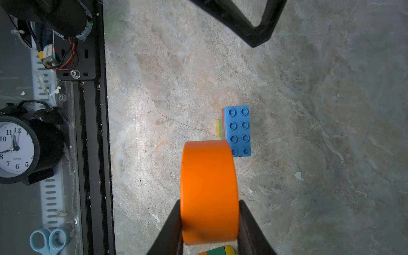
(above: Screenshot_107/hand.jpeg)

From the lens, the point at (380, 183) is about 33.2 cm away.
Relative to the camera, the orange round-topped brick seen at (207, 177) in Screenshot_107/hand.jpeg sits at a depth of 8.3 cm.
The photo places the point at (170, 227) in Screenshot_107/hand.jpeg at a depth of 7.3 cm.
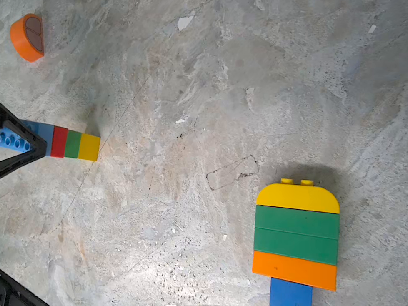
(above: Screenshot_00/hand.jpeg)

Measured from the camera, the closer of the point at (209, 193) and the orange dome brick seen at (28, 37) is the point at (209, 193).
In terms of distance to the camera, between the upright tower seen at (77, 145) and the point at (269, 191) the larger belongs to the upright tower seen at (77, 145).
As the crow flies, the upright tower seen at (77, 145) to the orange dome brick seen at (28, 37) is 20.8 cm.
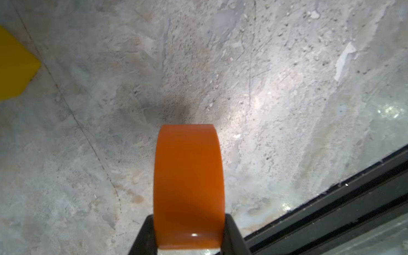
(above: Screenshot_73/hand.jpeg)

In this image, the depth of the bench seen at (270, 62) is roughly 12.5 cm.
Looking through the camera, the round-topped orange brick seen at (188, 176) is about 8.2 cm away.
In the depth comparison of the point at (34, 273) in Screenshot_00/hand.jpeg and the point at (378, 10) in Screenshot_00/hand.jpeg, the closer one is the point at (378, 10) in Screenshot_00/hand.jpeg.
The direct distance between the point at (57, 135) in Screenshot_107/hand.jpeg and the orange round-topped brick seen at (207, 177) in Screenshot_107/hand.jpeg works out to 33.7 cm.
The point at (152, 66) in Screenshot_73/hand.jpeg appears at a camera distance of 12.2 cm.
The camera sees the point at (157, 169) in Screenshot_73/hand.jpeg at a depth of 8.1 cm.
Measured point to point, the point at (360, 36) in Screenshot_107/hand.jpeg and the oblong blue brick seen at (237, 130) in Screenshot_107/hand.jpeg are 38.6 cm apart.
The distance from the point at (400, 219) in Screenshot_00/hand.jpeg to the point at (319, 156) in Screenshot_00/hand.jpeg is 7.6 cm.
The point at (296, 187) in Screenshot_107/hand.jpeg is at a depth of 32.1 cm.
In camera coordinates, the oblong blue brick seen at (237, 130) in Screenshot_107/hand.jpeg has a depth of 19.1 cm.
